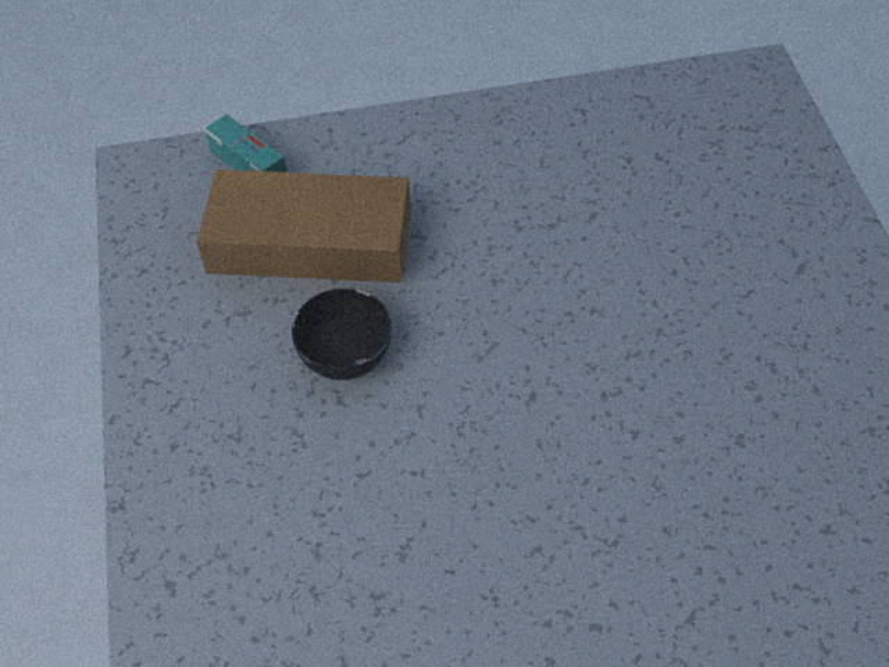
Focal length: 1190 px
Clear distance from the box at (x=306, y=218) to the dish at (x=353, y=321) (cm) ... 3
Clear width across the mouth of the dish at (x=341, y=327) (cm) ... 7
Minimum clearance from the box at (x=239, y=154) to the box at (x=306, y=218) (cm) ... 1
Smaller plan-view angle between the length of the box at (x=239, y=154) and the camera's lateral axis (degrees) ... 44
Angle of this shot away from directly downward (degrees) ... 36
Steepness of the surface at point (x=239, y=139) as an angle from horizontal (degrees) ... 0
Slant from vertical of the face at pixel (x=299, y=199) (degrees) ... 90
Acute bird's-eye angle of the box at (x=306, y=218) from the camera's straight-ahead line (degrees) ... 84
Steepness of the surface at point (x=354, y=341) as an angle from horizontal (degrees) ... 0
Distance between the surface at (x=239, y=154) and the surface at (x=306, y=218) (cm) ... 11
